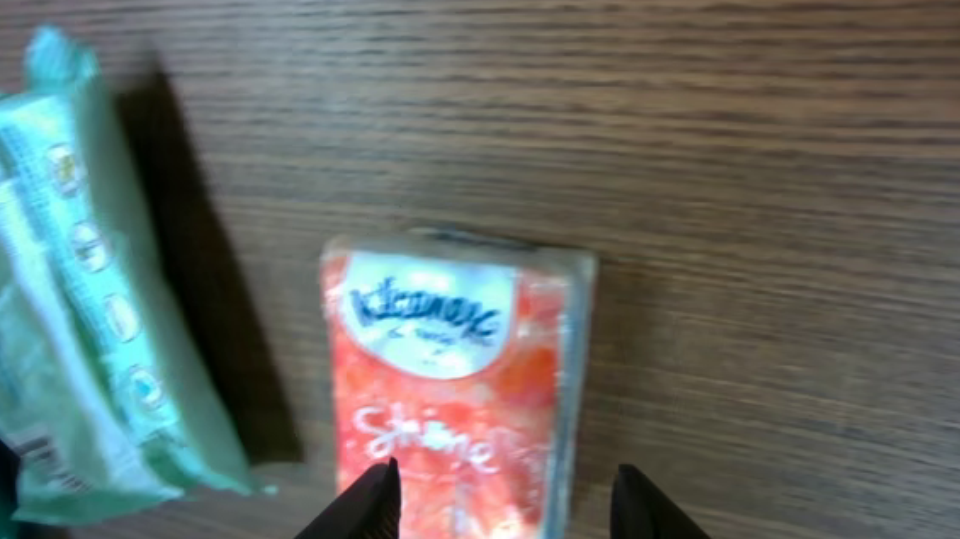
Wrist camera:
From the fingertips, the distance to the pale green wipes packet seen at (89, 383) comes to 125 millimeters.
